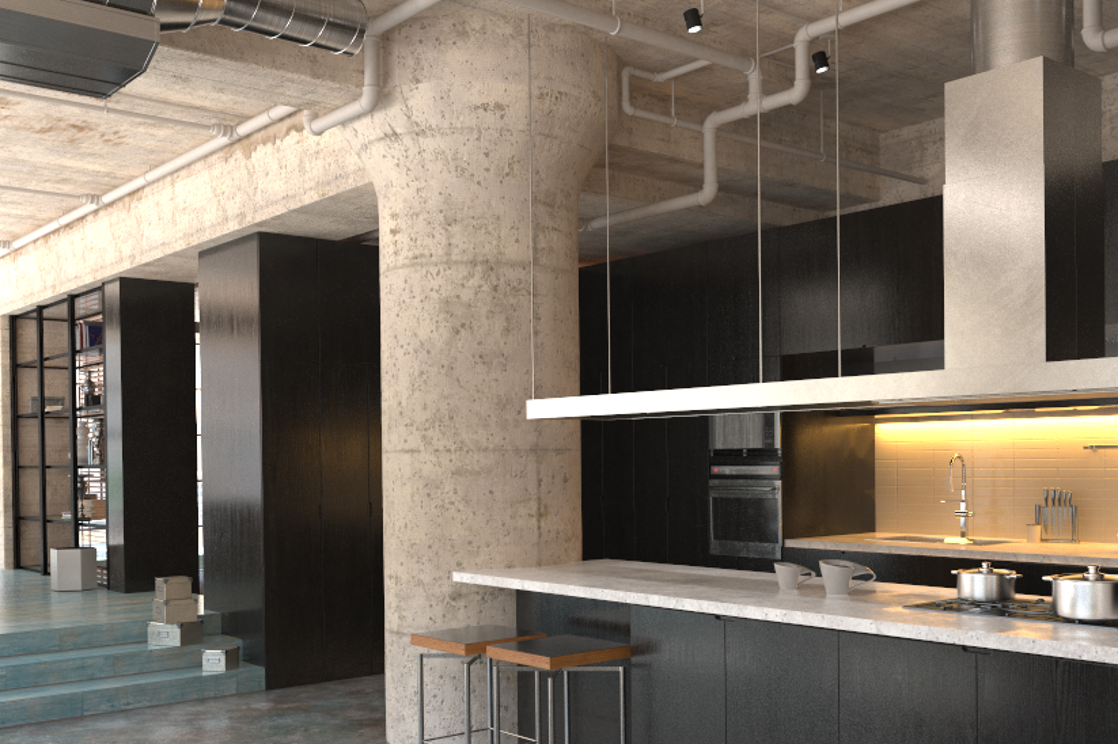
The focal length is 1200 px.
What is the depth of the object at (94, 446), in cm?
1161.0
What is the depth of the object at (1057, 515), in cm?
746.6
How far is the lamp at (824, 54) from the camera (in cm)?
640.0
